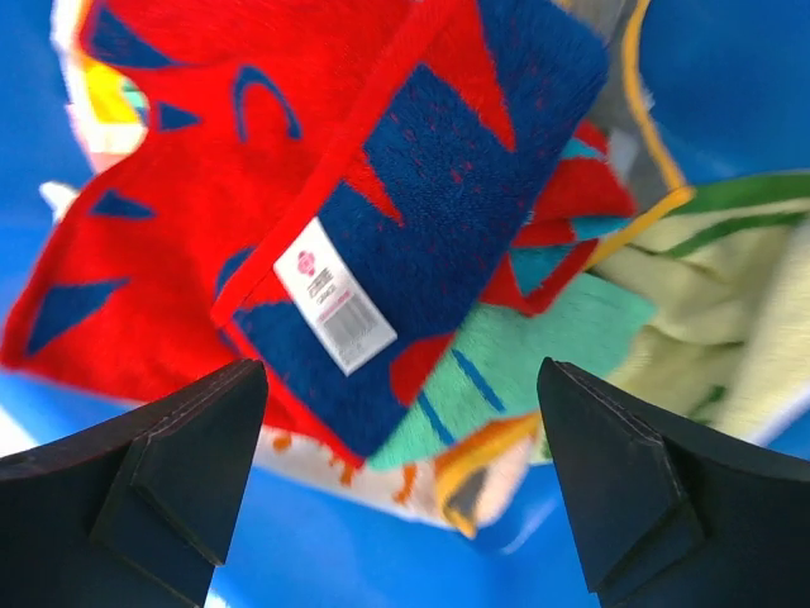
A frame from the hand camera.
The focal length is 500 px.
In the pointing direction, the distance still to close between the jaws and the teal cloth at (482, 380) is 1.6 centimeters.
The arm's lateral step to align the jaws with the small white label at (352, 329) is 1.4 centimeters left.
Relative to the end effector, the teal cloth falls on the right.
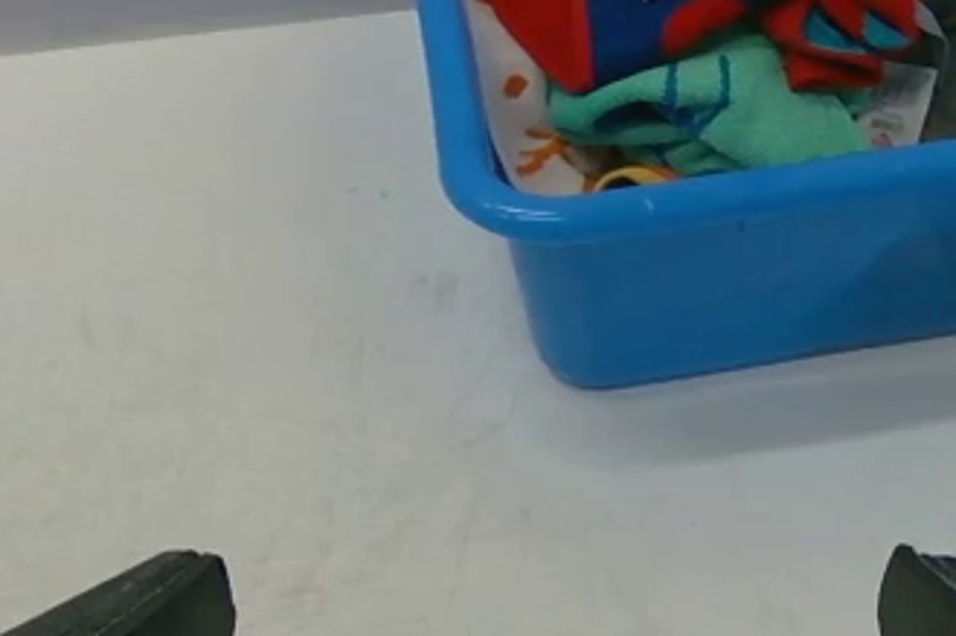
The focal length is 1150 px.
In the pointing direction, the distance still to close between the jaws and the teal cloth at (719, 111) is 32.8 centimeters.
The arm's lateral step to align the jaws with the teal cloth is 7.2 centimeters right.
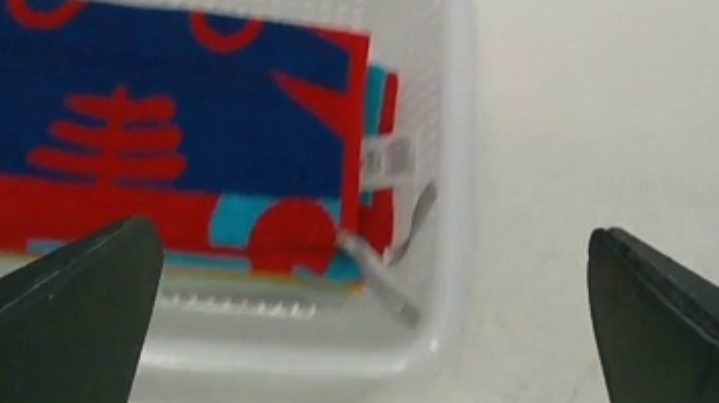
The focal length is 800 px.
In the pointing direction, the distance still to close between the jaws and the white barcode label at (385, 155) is 19.5 centimeters.
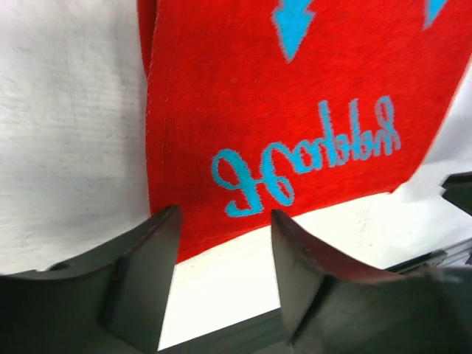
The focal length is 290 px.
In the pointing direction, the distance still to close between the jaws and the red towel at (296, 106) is 6.0 centimeters.
